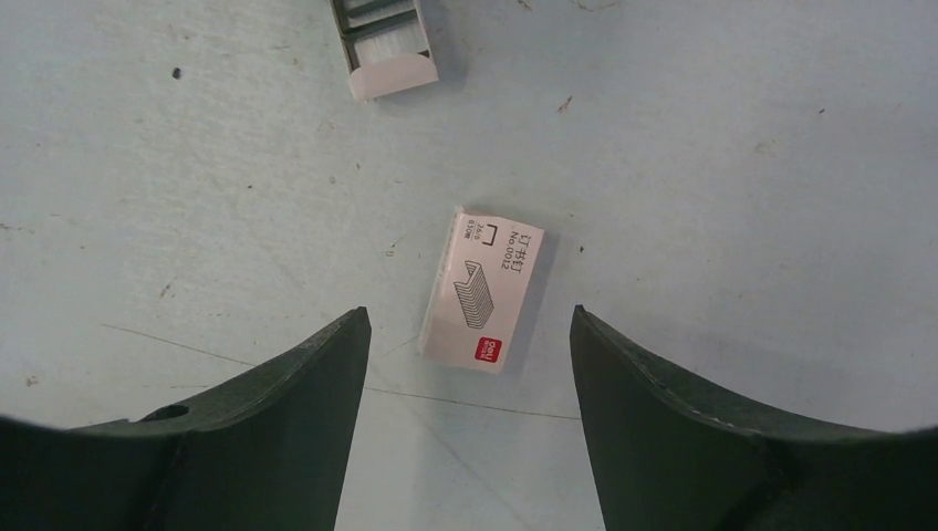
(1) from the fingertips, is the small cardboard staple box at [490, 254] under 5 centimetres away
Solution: Yes.
